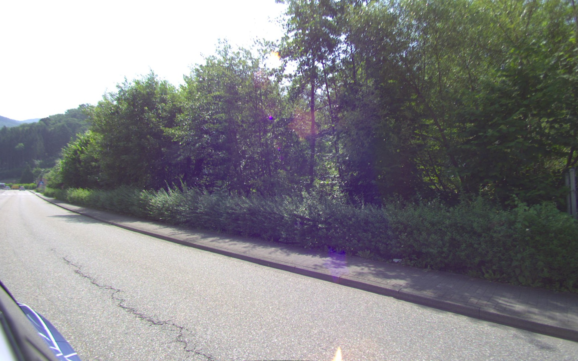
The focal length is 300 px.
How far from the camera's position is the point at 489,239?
16.1ft

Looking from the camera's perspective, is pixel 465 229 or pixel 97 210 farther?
pixel 97 210

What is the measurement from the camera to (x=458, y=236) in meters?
5.15

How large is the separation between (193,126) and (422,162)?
11.2 meters

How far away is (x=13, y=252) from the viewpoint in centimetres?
749

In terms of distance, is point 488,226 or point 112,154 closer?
point 488,226

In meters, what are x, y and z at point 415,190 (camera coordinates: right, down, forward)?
(3.58, 0.28, 8.23)

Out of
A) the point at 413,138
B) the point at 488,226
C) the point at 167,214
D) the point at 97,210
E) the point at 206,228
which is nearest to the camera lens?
the point at 488,226

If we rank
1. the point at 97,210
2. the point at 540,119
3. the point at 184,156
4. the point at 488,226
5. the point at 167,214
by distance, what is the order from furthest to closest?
the point at 97,210
the point at 184,156
the point at 167,214
the point at 540,119
the point at 488,226

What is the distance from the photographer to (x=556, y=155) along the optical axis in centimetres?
639

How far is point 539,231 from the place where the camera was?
14.6ft

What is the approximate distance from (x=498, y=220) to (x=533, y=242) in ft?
1.78

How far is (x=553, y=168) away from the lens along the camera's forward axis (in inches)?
276

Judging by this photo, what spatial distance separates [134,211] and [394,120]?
1241 cm

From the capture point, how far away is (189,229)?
11454 millimetres

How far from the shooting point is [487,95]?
6.11 meters

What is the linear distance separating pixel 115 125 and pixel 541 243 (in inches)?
1000

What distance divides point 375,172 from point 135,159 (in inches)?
608

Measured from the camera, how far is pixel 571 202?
225 inches

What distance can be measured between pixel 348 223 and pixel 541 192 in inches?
150

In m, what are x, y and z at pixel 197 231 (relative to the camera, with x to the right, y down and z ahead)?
(-3.20, 1.86, 10.99)

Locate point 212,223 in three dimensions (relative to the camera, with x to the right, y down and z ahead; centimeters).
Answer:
(-241, 146, 1011)

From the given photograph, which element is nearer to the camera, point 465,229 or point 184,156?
point 465,229
